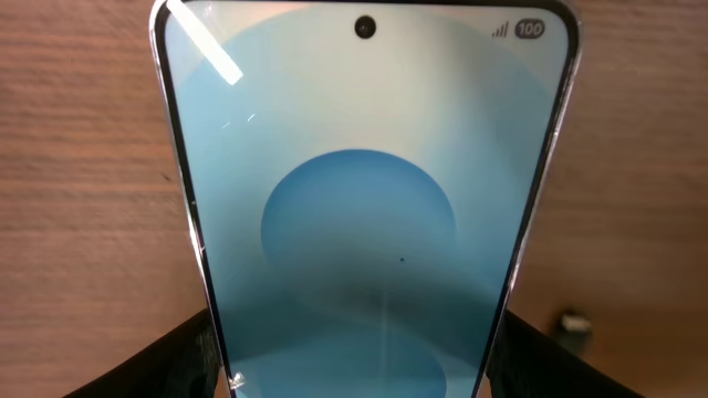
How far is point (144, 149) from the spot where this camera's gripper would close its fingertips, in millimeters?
74

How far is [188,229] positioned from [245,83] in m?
0.07

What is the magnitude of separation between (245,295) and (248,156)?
3.3cm

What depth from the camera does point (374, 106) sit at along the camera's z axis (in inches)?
2.58

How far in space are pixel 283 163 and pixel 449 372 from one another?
0.226 feet

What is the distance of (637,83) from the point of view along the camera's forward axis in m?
0.10

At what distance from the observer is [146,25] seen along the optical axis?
83 mm

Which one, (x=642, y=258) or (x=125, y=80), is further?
(x=642, y=258)

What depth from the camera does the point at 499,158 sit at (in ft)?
0.23

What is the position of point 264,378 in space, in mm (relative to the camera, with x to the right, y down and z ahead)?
(-23, 47, 93)

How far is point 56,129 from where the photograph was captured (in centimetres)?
9.4

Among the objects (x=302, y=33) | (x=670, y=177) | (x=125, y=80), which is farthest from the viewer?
(x=670, y=177)

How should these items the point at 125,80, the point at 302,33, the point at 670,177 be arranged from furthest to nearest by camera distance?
the point at 670,177
the point at 125,80
the point at 302,33

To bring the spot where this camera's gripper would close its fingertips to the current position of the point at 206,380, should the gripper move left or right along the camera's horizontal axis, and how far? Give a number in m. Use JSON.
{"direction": "left", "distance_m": 0.035}

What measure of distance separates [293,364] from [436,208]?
55mm

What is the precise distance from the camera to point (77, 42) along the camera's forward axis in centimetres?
8.4

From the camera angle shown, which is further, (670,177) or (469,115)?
(670,177)

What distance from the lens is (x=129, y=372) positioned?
0.06 m

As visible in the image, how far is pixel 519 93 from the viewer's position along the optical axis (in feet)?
0.21

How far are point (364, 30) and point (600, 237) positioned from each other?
0.371 ft

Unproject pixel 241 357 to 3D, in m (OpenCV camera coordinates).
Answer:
(-0.028, 0.040, 0.090)

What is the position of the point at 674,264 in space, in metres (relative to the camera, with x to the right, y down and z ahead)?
(0.120, 0.024, 0.133)

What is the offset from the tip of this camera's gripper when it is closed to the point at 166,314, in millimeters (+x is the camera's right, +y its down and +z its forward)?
(-68, 8, 35)

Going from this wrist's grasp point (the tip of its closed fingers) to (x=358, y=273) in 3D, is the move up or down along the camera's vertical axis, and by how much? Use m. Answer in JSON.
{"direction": "up", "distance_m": 0.017}

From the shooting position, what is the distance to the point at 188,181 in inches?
2.81

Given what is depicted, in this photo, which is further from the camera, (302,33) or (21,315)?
(21,315)
